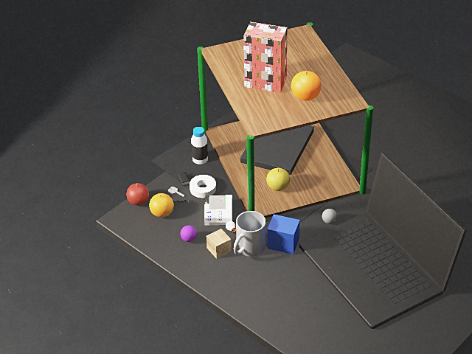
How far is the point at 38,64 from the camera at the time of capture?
14.150ft

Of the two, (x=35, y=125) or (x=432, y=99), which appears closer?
(x=432, y=99)

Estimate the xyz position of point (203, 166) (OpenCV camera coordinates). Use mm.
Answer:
(-92, -30, 2831)

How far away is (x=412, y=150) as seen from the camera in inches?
112.72

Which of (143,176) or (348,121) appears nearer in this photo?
(348,121)

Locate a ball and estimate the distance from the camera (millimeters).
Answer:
(188, 233), 2590 millimeters

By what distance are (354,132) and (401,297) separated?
638mm

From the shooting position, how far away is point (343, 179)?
2.765m

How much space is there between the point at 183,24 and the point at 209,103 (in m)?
0.579

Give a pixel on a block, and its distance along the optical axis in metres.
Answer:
[283,234], 2.539 metres

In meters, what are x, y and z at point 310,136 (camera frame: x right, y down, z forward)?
(0.214, -0.117, 2.893)

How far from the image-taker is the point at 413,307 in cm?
243.5

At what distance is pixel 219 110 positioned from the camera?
405.9cm

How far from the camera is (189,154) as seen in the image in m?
2.868

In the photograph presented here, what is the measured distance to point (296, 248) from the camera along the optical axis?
259.5cm

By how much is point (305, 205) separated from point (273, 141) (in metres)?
0.249

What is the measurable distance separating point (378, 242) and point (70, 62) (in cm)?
214.2

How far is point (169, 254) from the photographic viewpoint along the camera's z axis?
2.590 m
